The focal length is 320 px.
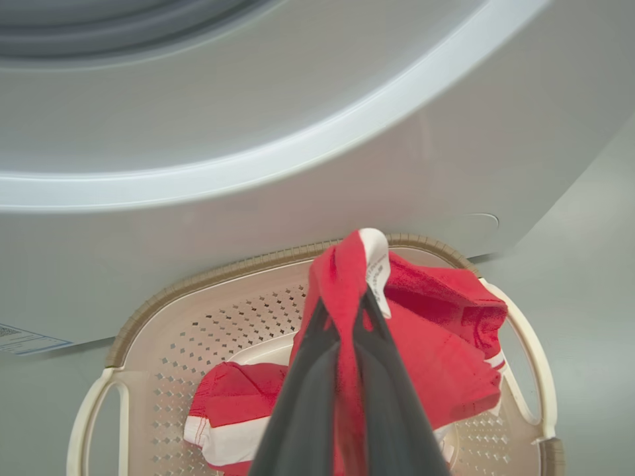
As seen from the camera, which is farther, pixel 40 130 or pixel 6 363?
pixel 6 363

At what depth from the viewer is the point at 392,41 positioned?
0.476ft

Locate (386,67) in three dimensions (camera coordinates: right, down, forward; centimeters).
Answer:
(3.4, -8.2, 15.6)

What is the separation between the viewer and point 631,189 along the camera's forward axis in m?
0.454

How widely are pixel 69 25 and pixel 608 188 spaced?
0.633 meters

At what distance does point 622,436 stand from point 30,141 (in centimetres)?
54.6

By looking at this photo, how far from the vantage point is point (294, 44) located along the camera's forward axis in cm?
14.4

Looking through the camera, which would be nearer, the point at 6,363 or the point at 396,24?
the point at 396,24

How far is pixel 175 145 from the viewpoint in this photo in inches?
7.18

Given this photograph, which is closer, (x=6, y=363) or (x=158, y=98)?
(x=158, y=98)

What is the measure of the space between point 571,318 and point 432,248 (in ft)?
0.870

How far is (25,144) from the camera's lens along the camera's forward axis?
0.550 feet

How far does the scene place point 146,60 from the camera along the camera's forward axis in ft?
0.478

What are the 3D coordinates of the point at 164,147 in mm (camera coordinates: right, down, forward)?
(-82, -49, 182)

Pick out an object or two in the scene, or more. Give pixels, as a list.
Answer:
- red garment (338, 277)

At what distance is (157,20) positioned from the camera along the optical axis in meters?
0.136

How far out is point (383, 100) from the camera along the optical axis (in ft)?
0.560

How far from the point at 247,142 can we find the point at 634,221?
562 millimetres
